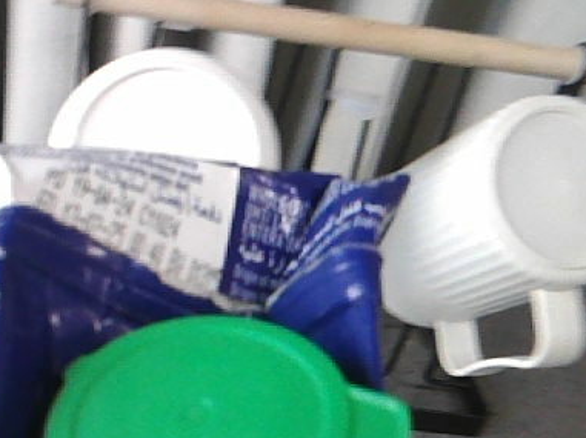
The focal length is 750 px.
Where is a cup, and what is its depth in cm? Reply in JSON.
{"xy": [526, 208], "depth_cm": 28.3}
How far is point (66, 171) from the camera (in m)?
0.09
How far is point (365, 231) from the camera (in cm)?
8.5
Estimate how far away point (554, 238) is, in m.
0.28
